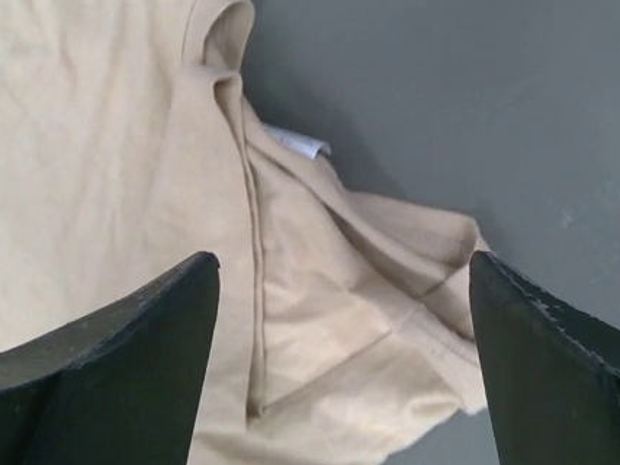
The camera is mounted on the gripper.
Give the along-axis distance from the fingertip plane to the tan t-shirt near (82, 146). Approximately 12.2 cm.
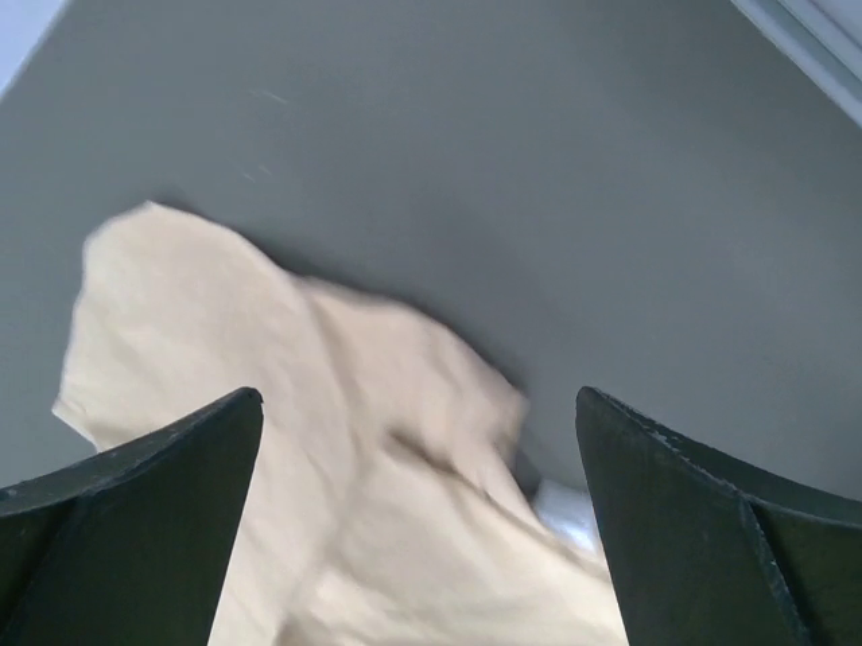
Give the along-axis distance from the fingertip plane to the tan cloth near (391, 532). Approximately 2.4 cm.
